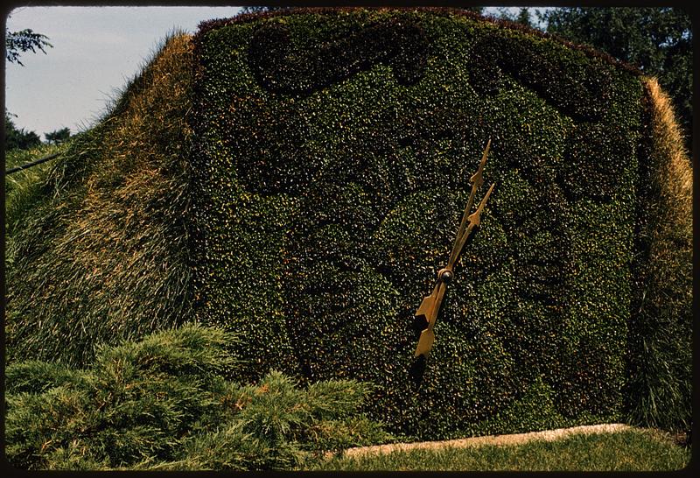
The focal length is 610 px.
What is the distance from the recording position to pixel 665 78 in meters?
15.4

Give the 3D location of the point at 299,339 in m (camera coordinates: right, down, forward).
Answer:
(-0.44, 0.87, 5.27)

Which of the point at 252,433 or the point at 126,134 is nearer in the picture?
the point at 252,433

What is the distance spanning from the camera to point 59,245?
19.3ft

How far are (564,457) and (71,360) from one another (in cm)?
446

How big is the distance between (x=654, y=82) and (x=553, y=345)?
2971 millimetres

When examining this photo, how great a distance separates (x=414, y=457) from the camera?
16.2 feet

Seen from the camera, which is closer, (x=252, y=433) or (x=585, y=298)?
(x=252, y=433)

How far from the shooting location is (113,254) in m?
5.64

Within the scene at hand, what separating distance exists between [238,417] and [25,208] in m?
3.82

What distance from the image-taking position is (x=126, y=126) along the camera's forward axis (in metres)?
6.01

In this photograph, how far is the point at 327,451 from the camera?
15.9 feet

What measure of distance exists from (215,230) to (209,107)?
1.08 meters

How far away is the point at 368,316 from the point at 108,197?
276 cm

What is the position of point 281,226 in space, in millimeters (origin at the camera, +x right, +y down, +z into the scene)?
(-593, -110, 5258)

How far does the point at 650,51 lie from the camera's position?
625 inches

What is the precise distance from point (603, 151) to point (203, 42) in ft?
12.9

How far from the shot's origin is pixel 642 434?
18.8 feet

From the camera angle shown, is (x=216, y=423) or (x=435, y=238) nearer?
(x=216, y=423)

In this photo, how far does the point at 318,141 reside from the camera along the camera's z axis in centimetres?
532

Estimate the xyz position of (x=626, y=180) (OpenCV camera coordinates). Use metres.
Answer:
(2.77, -0.58, 6.11)
